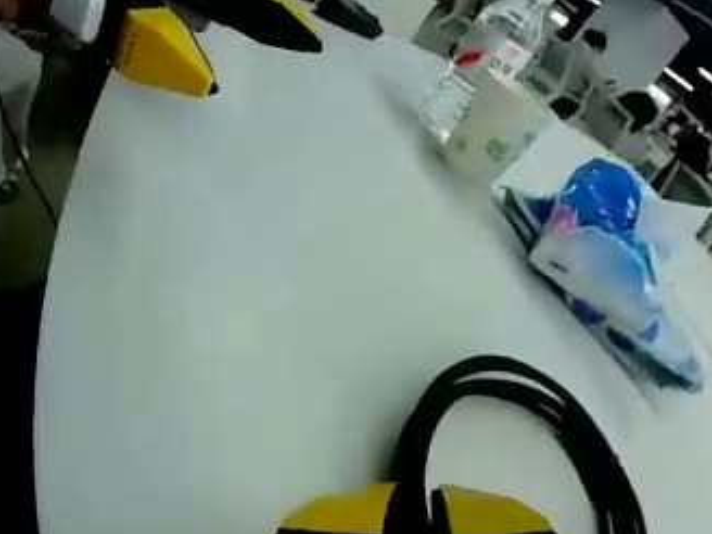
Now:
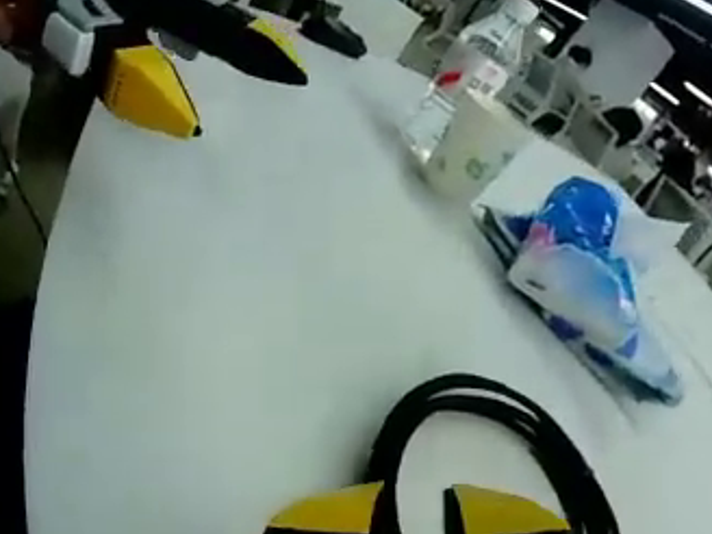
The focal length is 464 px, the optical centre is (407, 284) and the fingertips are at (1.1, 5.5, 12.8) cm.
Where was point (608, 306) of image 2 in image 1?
[632, 290]
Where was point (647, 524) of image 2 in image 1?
[670, 513]
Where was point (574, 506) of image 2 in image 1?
[600, 495]
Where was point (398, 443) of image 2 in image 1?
[427, 427]
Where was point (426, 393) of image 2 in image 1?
[455, 376]
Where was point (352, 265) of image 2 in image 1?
[372, 247]
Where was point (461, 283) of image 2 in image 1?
[481, 266]
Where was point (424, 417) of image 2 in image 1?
[452, 401]
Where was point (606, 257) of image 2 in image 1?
[630, 240]
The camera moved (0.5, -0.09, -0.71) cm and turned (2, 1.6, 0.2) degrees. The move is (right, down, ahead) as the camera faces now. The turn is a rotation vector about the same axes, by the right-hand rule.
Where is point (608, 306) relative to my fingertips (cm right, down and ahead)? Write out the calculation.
Same point in image 1: (632, 290)
Lens distortion: too large to triangulate
Depth by eye ≈ 30.0 cm
Right of the camera ≈ 14.0 cm
Down from the camera ≈ 1.5 cm
Offset = (right, down, depth) − fingertips = (14.0, 1.5, 30.0) − (1.1, 5.5, 12.8) = (12.9, -4.0, 17.2) cm
Between the fingers? no
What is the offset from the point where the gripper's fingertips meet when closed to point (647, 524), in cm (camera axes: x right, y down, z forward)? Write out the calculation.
Same point in image 1: (670, 513)
Lens distortion: too large to triangulate
Depth by eye ≈ 22.4 cm
Right of the camera ≈ 14.5 cm
Down from the camera ≈ 14.4 cm
Offset = (right, down, depth) − fingertips = (14.5, 14.4, 22.4) − (1.1, 5.5, 12.8) = (13.4, 8.9, 9.6) cm
Between the fingers? no
